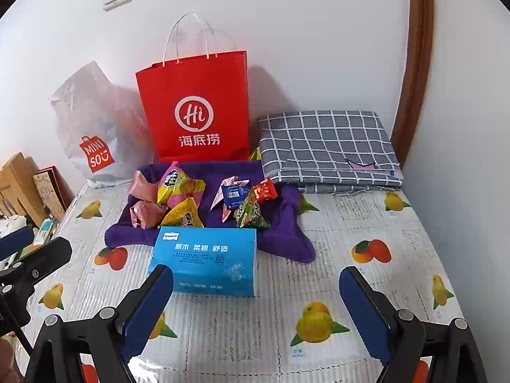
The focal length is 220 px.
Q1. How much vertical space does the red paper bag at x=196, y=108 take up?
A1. Around 0.267 m

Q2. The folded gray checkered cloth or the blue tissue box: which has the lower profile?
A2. The blue tissue box

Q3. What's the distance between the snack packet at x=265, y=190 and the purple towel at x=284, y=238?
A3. Around 0.110 m

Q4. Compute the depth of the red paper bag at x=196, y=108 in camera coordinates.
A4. Around 0.416 m

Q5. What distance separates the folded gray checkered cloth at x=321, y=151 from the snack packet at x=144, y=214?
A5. Around 0.396 m

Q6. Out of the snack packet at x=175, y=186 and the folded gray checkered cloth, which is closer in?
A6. The snack packet

